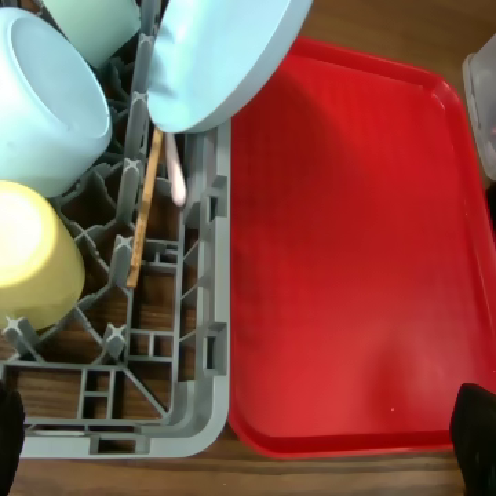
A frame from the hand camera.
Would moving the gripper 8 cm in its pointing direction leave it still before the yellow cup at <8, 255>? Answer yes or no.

yes

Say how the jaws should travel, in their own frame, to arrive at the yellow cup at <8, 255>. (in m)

left by 0.110 m / down by 0.025 m / forward by 0.121 m

